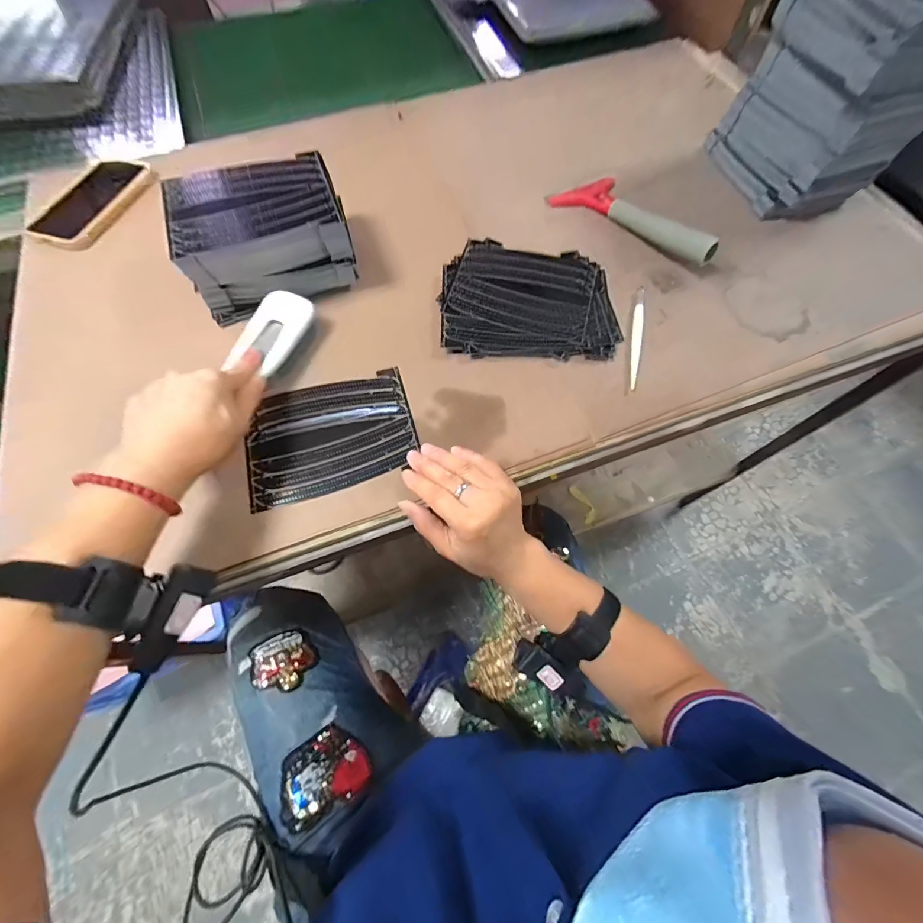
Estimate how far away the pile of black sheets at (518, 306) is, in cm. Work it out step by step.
Opposite edges: (437, 299), (611, 302)
Actual span across the view ≈ 19.8 cm
Span in the image = √((611 - 437)² + (302 - 299)²) = 174 px
Focal length ≈ 390 px
Distance = focal length · actual span / span in the image = 390 · 19.8 / 174 = 44.4 cm
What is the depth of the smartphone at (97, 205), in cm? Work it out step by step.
Opposite edges: (52, 245), (142, 162)
Actual span across the view ≈ 15.4 cm
Span in the image = √((142 - 52)² + (245 - 162)²) = 122 px
Distance = focal length · actual span / span in the image = 390 · 15.4 / 122 = 49.2 cm
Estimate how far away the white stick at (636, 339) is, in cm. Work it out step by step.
Opposite edges: (640, 289), (633, 391)
Actual span across the view ≈ 11.2 cm
Span in the image = √((640 - 633)² + (391 - 289)²) = 102 px
Distance = focal length · actual span / span in the image = 390 · 11.2 / 102 = 42.8 cm
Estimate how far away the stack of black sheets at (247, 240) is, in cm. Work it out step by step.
Opposite edges: (170, 259), (345, 216)
Actual span across the view ≈ 19.3 cm
Span in the image = √((345 - 170)² + (259 - 216)²) = 180 px
Distance = focal length · actual span / span in the image = 390 · 19.3 / 180 = 41.8 cm
